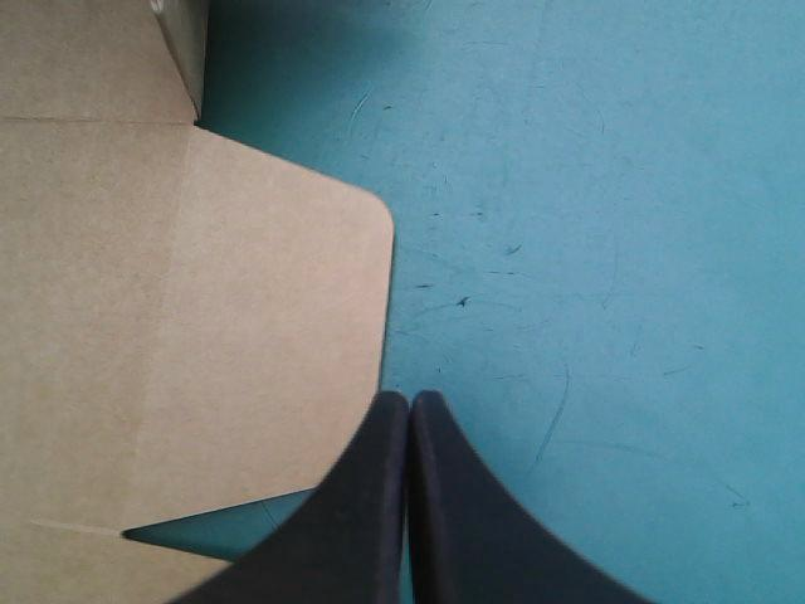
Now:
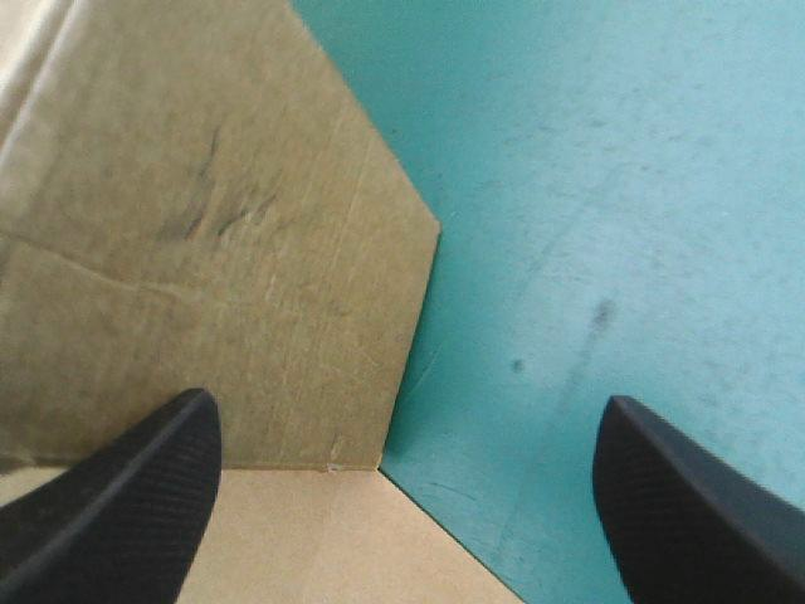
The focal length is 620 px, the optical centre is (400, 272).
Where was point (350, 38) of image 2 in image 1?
out of view
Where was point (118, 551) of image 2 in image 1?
on the gripper
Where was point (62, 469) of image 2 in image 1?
on the gripper
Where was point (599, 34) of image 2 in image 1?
out of view
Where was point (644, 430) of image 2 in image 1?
on the gripper
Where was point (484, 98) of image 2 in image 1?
out of view
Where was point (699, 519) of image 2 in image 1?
on the gripper
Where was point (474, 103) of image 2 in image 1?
out of view
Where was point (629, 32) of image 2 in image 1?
out of view
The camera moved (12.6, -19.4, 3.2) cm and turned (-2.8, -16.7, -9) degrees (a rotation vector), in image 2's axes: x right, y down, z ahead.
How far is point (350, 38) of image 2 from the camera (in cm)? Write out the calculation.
In image 1: out of view, so can't triangulate
Depth by eye ≈ 29.3 cm
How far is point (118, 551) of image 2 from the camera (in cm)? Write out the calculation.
In image 1: it moves with the camera, so can't triangulate
Depth by eye ≈ 8.3 cm
